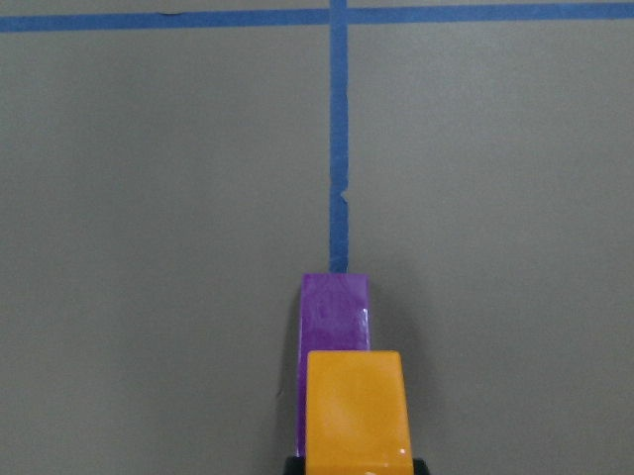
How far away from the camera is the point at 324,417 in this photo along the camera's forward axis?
0.146m

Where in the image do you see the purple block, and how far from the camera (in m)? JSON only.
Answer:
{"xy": [335, 306], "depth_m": 0.201}

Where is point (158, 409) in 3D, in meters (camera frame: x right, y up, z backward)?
(-0.078, -0.085, -0.224)

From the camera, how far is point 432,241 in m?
0.234

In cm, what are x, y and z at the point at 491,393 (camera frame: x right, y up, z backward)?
(8.3, -7.6, -22.0)

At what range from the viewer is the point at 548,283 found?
22.8 cm

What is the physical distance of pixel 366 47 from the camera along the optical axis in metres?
0.253

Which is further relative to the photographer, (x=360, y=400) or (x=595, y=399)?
(x=595, y=399)

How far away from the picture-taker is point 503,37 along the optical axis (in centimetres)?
25.1

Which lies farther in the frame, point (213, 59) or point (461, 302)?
point (213, 59)

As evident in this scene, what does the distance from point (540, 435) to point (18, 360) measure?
25.9 centimetres

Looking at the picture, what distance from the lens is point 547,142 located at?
0.240 meters

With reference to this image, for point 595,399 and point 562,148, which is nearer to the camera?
point 595,399

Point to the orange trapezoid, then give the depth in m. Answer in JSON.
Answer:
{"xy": [356, 412], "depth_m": 0.147}

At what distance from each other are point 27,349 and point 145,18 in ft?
0.624

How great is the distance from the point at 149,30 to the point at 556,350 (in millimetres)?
275

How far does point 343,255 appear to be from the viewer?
0.234 meters

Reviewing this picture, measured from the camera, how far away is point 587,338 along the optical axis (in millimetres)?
223

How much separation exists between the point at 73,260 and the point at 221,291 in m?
0.079
